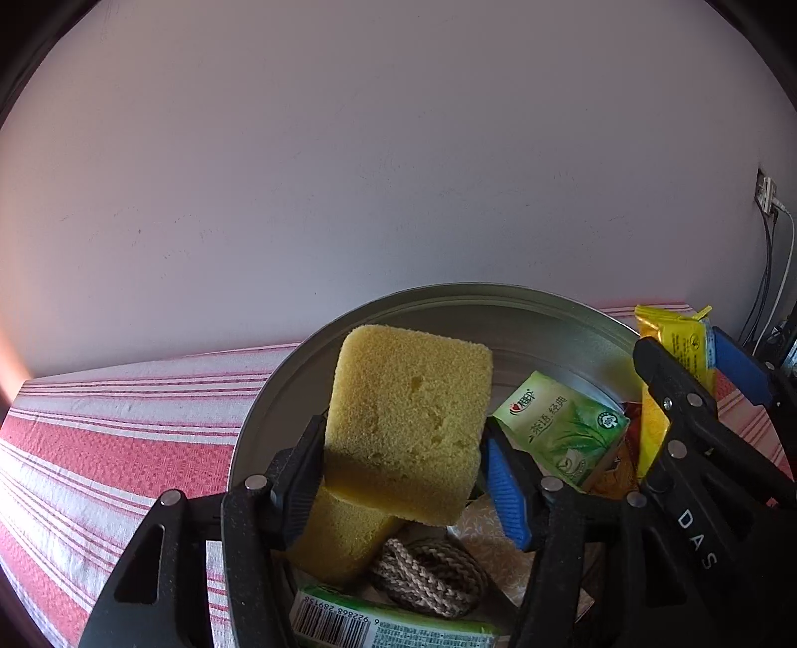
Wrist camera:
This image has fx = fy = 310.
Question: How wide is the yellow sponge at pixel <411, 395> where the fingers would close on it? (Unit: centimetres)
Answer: around 5.3cm

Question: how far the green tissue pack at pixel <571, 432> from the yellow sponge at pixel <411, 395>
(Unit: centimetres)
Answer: around 9.0cm

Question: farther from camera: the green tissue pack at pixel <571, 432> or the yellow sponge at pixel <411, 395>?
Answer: the green tissue pack

